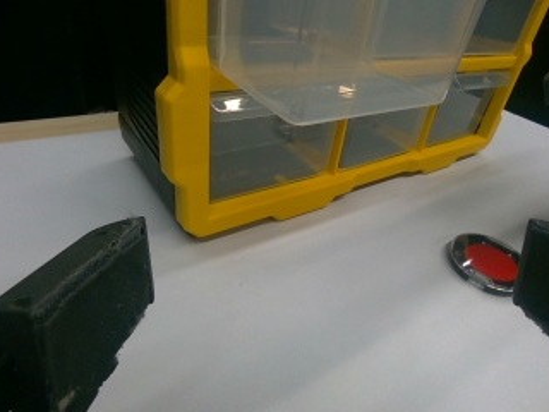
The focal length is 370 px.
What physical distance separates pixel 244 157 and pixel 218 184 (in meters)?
0.027

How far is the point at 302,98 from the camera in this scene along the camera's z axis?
160 millimetres

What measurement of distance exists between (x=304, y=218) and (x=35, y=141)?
0.264m

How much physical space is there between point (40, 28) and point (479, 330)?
1338 mm

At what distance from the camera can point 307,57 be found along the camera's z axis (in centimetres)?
15.3

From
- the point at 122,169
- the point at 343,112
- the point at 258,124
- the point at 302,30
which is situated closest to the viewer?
the point at 302,30

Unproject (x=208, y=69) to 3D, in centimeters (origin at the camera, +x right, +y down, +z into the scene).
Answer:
(-3.4, -7.2, 19.8)

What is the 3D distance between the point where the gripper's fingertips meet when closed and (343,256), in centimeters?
17.1

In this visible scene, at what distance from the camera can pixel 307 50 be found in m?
0.153

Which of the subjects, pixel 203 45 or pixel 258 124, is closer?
pixel 203 45

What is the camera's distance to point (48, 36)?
3.746 ft

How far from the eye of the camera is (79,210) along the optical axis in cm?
29.0

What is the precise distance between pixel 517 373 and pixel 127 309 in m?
0.229

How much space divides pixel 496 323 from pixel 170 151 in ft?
0.773

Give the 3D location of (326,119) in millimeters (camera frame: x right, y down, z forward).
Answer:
(24, -40, 171)

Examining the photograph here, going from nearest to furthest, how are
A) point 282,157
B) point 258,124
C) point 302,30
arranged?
point 302,30 < point 258,124 < point 282,157

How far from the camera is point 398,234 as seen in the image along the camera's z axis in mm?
305

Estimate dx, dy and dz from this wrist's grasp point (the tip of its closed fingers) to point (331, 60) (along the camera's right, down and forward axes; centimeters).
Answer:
(0.7, -7.0, 4.6)

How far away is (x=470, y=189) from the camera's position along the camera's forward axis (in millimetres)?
375

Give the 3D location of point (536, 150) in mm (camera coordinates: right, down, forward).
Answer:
(355, -76, 478)

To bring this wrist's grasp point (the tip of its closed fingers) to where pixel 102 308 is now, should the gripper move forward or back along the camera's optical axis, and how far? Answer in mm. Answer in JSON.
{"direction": "back", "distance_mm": 39}

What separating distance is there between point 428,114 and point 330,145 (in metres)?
0.126

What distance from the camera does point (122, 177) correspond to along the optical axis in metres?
0.331

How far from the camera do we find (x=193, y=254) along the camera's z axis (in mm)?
264

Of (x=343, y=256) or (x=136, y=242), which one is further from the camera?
(x=343, y=256)

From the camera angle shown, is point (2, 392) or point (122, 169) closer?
point (2, 392)

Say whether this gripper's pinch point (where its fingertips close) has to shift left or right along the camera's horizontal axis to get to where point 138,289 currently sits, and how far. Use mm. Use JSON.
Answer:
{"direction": "left", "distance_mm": 48}
